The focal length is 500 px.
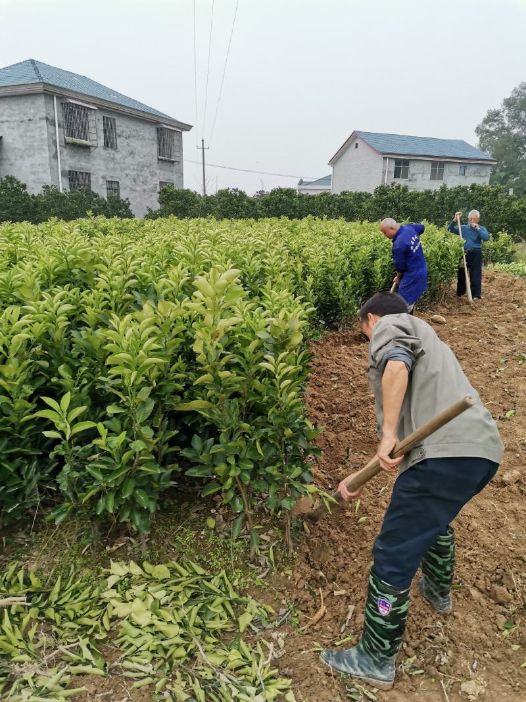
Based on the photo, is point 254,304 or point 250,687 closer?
point 250,687

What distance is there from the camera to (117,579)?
8.30 feet

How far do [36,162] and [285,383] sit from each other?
24689mm

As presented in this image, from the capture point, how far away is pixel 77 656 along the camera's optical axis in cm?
217

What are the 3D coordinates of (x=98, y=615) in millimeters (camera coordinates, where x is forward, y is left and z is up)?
(2393, 792, -1272)

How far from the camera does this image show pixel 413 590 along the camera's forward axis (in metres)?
2.73

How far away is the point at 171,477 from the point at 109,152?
26.7 metres

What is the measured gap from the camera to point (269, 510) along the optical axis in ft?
9.82

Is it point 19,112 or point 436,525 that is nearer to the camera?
point 436,525

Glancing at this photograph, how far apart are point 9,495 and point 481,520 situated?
2.82 metres

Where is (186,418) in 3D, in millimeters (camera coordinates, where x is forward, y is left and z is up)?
(2746, 423, -370)

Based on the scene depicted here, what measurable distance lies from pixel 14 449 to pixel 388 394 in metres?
1.82

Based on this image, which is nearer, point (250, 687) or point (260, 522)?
point (250, 687)

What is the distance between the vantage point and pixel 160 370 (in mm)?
2529

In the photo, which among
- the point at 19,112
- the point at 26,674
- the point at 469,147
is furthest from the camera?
the point at 469,147

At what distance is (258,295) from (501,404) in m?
2.69

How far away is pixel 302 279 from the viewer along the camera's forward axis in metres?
5.68

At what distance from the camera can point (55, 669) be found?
211cm

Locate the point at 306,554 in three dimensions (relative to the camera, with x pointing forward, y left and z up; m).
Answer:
(2.82, -0.24, -1.15)

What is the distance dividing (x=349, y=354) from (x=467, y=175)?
1326 inches

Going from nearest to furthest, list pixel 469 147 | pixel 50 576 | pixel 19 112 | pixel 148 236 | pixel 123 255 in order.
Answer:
pixel 50 576 → pixel 123 255 → pixel 148 236 → pixel 19 112 → pixel 469 147

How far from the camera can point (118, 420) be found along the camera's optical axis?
2.40m

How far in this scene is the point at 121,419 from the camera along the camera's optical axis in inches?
99.5
